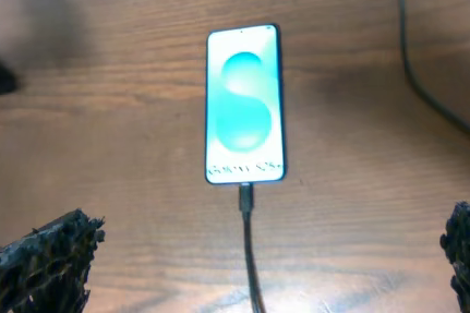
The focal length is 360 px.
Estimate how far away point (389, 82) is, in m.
0.326
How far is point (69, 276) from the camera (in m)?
0.083
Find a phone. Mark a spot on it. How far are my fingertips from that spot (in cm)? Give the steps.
Where the fingertips would meet: at (260, 244), depth ≈ 9.5 cm
Phone: at (244, 140), depth ≈ 32.8 cm
Ahead = object depth − fingertip depth = 32.8 − 9.5 = 23.3 cm
Right of the fingertips ≈ -1.5 cm
Down from the fingertips ≈ -1.2 cm
Straight-line distance = √(ahead² + right² + down²) = √(23.3² + (-1.5)² + (-1.2)²) = 23.4 cm
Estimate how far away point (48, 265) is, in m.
0.075
